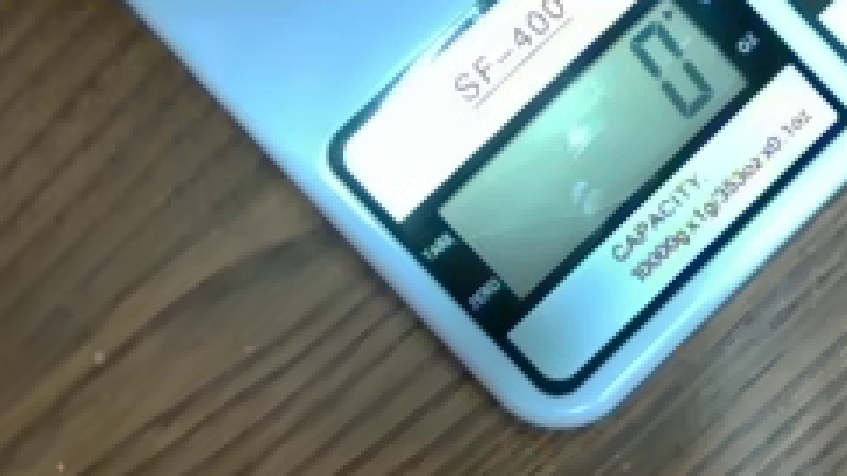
Q1. Is the display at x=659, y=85 narrow enough to fit in a gripper that opens to 39 millimeters?
[a] Yes
[b] No
A1. [a] Yes

Q2. Would the display need to be nudged right or left to be horizontally centred in the image?
[a] right
[b] left
A2. [b] left

